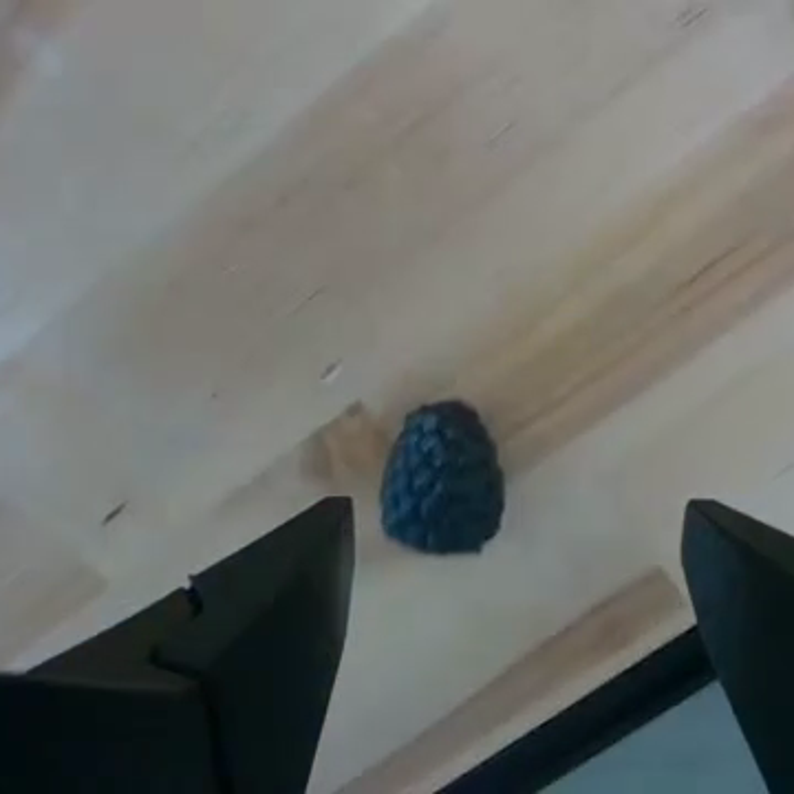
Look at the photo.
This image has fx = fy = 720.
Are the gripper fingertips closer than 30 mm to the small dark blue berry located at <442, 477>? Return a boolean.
True

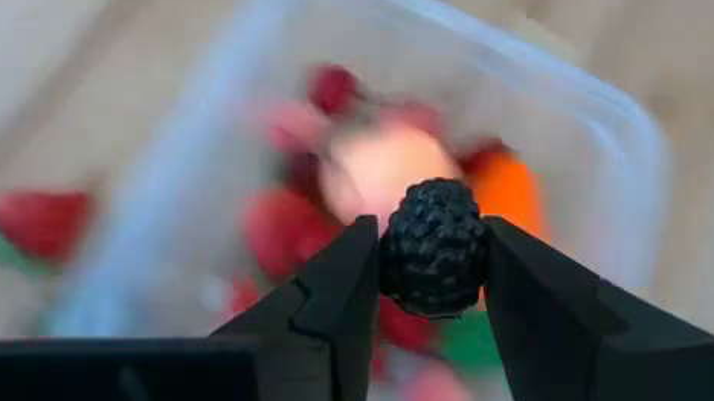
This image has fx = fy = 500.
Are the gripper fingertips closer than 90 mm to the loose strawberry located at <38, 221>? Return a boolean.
False

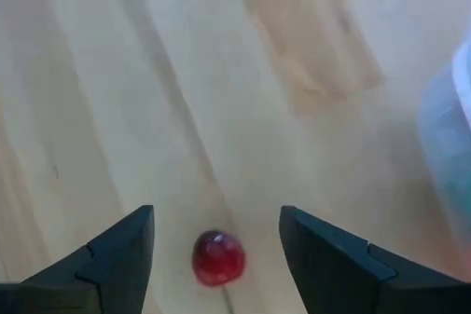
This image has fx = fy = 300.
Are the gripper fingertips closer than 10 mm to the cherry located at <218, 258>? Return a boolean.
False

